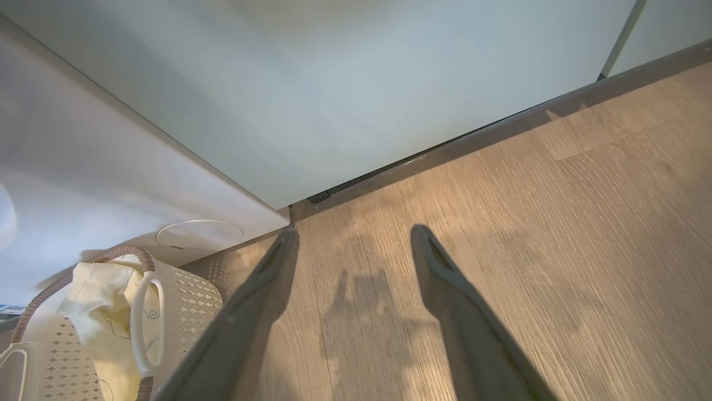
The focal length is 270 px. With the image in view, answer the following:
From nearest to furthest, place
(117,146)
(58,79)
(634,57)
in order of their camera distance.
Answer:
(58,79) → (117,146) → (634,57)

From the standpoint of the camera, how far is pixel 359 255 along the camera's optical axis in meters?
0.39

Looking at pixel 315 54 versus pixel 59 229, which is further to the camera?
pixel 59 229

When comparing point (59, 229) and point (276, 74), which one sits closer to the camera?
point (276, 74)

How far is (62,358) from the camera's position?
1.271 feet

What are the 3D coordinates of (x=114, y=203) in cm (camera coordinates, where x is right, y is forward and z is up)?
(-25.1, 27.6, -0.3)

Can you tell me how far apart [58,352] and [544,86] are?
2.477 ft

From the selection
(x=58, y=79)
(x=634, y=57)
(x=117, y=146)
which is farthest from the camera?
(x=634, y=57)

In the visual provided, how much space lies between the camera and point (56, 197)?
24.8 cm

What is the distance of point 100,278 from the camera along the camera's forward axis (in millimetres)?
335

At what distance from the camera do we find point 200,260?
47.0cm

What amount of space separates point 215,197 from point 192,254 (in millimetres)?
172

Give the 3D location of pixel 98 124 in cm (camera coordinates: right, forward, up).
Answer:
(-19.3, 19.7, 5.7)

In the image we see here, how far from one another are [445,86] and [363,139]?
9.3cm

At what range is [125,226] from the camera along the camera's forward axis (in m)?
0.32

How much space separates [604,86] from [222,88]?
1.581 ft

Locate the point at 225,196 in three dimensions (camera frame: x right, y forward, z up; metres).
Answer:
(-0.149, 0.312, 0.004)

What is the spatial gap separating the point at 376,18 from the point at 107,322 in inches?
18.59

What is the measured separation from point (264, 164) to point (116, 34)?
0.493ft

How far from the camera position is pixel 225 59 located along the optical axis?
7.14 inches

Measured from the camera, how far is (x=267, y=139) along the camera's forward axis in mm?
253

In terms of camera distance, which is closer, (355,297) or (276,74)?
(276,74)

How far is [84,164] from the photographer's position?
0.735 feet
